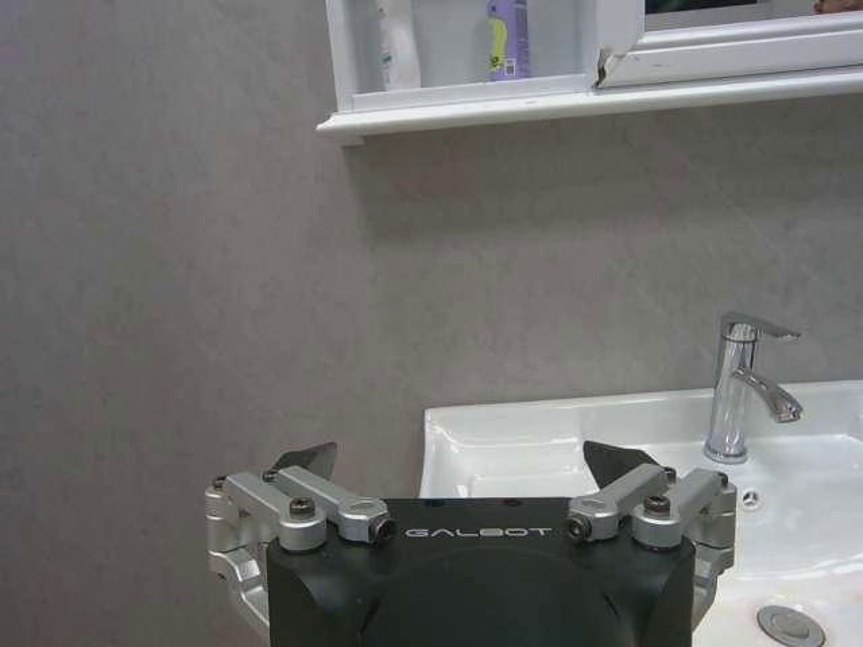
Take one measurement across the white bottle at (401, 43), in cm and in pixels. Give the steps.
True size ≈ 3.7 cm
Edge pixels: (381, 45), (415, 42)
Size in pixels = √((415 - 381)² + (45 - 42)²) = 34 px
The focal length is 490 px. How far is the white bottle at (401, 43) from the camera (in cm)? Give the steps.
Distance = focal length · true size / size in pixels = 490 · 3.7 / 34 = 53.3 cm
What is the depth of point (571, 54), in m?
0.564
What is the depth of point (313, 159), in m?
0.613
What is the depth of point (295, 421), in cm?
70.8
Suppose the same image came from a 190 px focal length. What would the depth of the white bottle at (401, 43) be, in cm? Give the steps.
Distance = focal length · true size / size in pixels = 190 · 3.7 / 34 = 20.7 cm
